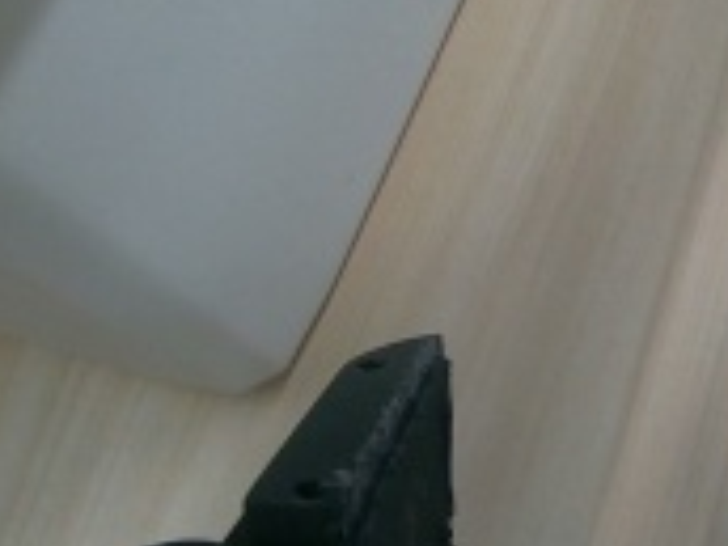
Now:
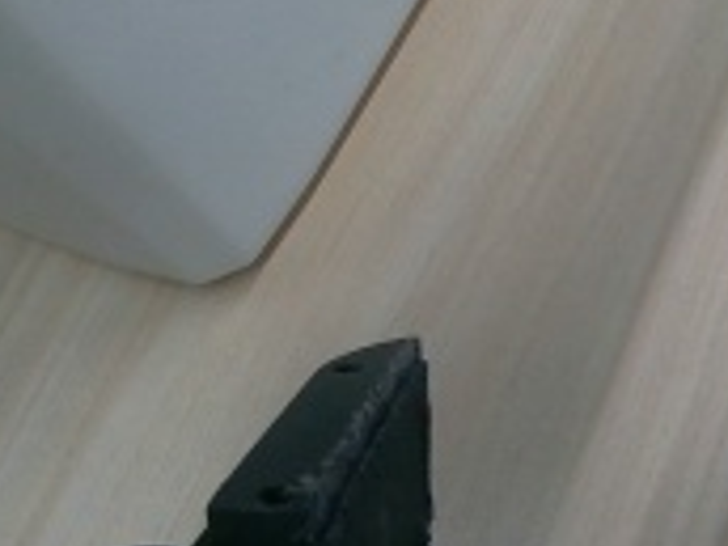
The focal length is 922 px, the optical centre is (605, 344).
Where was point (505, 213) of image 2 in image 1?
[508, 308]
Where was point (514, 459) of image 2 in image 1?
[534, 536]
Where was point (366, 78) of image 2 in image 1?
[371, 189]
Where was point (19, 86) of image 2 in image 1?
[92, 282]
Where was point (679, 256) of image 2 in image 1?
[667, 340]
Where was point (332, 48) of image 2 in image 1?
[342, 174]
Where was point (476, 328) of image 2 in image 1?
[490, 417]
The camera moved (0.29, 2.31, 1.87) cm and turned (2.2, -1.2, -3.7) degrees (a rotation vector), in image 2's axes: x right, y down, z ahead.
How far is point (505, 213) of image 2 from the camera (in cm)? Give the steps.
Same point in image 1: (508, 308)
Lens distortion: small
With the camera's turn undone = (508, 308) rotated by (-2.2, 1.2, 3.7) degrees = (529, 338)
Disparity in y = 338 - 213 = 125 px
Pixels from centre = 338 - 344 = -6 px
Depth = (focal length × move down - pixels from centre × move ahead) / disparity = (922 × 2.31 - (-6) × 1.87) / 125 = (2129.82 - (-11.22)) / 125 = 2141.04 / 125 = 17.1 cm
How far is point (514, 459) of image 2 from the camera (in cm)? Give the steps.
Same point in image 1: (534, 536)
Lens distortion: small
With the camera's turn undone = (534, 536) rotated by (-2.2, 1.2, 3.7) degrees = (539, 568)
Disparity in y = 568 - 459 = 109 px
Pixels from centre = 568 - 344 = 224 px
Depth = (focal length × move down - pixels from centre × move ahead) / disparity = (922 × 2.31 - 224 × 1.87) / 109 = (2129.82 - 418.88) / 109 = 1710.94 / 109 = 15.7 cm
